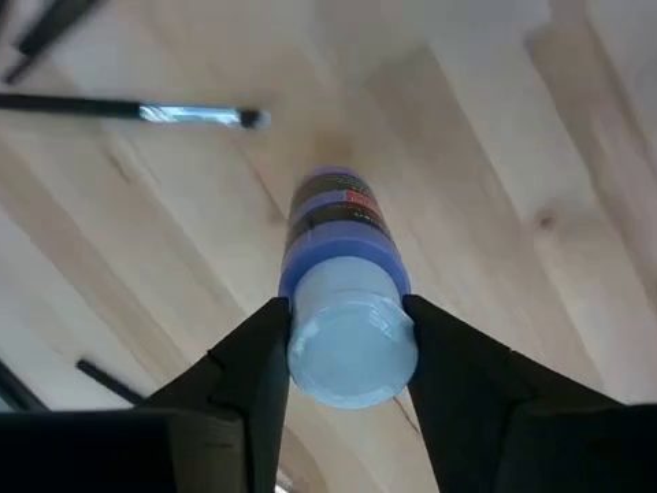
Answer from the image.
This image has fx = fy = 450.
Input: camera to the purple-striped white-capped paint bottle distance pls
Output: 9.3 centimeters.
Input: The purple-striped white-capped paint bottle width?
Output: 3.1 centimeters.
